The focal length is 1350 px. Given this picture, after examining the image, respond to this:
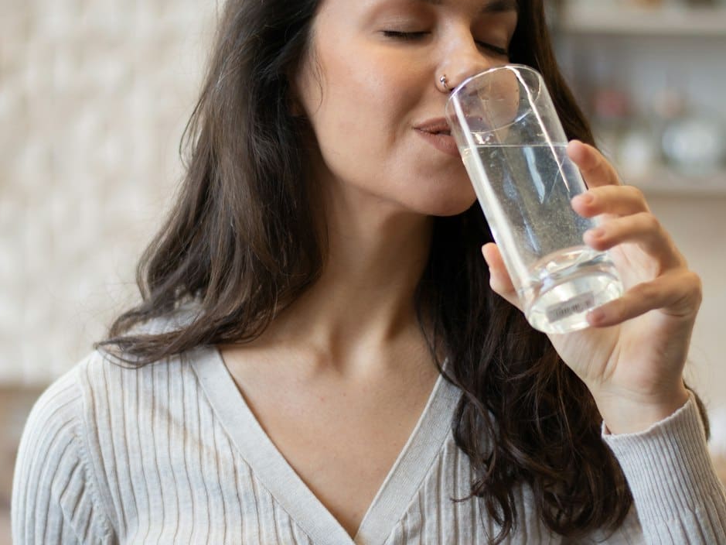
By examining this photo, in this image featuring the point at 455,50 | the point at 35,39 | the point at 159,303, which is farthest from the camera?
the point at 35,39

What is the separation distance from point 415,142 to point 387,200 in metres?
0.11

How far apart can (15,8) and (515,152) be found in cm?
227

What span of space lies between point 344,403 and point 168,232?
0.27m

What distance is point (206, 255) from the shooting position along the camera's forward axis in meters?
1.38

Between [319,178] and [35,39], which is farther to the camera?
[35,39]

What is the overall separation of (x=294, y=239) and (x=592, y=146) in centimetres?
33

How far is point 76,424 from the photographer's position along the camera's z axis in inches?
51.2

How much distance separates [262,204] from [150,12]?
6.28ft

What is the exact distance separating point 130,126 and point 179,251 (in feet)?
5.83

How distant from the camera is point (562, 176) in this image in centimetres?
108

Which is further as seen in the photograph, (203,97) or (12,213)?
(12,213)

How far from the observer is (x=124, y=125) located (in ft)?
10.2

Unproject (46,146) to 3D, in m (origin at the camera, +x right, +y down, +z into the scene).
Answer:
(-0.74, -0.29, 3.13)

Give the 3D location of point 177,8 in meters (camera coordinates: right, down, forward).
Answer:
(-0.43, -0.61, 3.11)

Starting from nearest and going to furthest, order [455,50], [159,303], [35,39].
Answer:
[455,50], [159,303], [35,39]

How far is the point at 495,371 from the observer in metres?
1.33

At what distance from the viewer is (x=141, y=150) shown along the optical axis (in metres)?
3.13

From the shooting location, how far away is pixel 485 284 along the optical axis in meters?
1.35

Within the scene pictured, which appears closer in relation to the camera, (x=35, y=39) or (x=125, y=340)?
(x=125, y=340)

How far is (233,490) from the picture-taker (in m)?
1.28

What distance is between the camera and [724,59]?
3.25 m

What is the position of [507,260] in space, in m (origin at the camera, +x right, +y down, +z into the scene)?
(0.12, -0.01, 1.08)
